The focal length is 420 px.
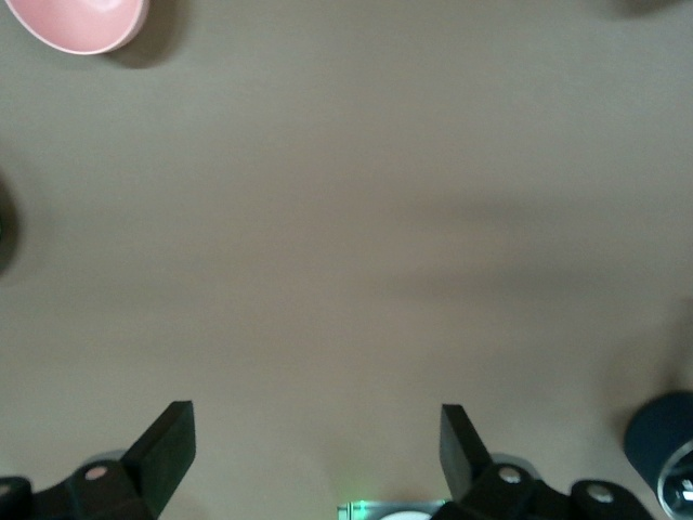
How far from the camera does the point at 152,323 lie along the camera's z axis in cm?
56.9

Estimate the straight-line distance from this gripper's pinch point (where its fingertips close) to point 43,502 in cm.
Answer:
8.9

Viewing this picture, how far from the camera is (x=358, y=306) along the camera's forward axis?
561 mm

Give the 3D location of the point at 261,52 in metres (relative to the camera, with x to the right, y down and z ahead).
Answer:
(-0.098, -0.233, 0.463)

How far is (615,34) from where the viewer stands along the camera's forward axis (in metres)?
0.461

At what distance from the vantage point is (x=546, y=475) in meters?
0.664

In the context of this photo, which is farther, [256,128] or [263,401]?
[263,401]

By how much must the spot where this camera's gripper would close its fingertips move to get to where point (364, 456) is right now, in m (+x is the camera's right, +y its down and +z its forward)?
(0.034, 0.242, 0.482)

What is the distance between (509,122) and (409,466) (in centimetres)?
51.9

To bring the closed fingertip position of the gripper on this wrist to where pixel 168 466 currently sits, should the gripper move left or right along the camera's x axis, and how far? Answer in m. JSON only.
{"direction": "left", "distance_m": 0.045}

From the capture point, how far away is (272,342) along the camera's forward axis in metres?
0.579

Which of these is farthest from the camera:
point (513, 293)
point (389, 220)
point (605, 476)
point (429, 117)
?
point (605, 476)

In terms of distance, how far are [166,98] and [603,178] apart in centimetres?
53.1

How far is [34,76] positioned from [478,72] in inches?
19.75

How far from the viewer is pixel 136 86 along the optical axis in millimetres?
473

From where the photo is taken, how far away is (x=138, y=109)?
0.481 m

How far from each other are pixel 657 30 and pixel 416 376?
506 mm

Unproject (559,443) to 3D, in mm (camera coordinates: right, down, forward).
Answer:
(325, 281, 643)

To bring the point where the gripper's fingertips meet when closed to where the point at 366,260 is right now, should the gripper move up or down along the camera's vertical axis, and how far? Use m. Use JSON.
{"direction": "up", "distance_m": 0.061}

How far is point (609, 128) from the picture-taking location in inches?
19.41

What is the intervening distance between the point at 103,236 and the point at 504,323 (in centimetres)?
54.0

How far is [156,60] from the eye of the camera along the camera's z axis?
46.5 cm

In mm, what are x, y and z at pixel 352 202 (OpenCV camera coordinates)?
(4, -73, 515)

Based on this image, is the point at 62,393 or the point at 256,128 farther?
the point at 62,393

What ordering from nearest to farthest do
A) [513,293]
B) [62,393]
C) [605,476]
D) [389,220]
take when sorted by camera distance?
[389,220] → [513,293] → [62,393] → [605,476]

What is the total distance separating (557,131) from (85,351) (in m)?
0.683
